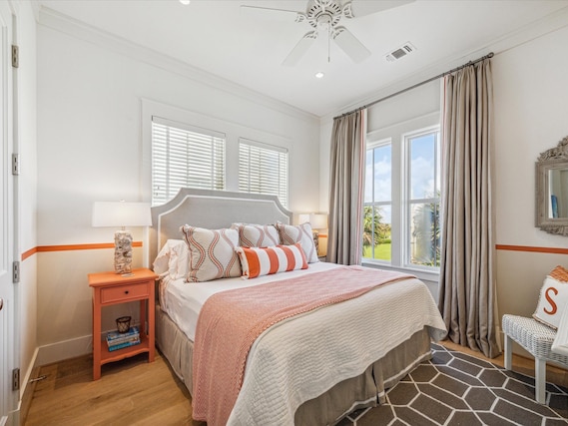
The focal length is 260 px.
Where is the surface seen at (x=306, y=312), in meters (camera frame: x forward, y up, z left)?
(1.43, -0.55, -0.12)

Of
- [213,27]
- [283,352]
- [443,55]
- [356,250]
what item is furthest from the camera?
[356,250]

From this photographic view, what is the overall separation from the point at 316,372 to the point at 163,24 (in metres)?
2.92

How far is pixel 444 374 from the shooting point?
206 centimetres

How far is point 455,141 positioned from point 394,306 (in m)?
1.92

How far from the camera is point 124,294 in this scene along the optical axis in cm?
206

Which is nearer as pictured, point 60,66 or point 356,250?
point 60,66

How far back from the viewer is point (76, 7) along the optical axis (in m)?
2.08

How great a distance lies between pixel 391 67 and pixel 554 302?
2629 mm

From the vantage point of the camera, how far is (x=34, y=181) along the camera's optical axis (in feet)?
6.49

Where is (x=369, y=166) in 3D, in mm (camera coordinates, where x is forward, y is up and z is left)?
(3786, 677, -1237)

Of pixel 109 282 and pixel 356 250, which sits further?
pixel 356 250

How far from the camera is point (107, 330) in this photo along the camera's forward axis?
2.36 meters

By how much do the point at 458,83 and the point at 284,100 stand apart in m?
2.08

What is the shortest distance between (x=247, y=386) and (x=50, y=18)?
316 cm

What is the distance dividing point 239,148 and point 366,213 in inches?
80.2

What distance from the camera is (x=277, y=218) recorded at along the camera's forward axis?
3.63 metres

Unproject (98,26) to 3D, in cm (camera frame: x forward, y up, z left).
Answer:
(231, 169, 168)

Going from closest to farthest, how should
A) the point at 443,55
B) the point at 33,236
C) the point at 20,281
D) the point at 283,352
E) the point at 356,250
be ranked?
the point at 283,352, the point at 20,281, the point at 33,236, the point at 443,55, the point at 356,250

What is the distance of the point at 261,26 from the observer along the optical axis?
2286 mm

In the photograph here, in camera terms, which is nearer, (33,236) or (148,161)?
(33,236)

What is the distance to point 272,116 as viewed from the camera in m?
3.73

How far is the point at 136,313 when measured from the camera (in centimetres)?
252
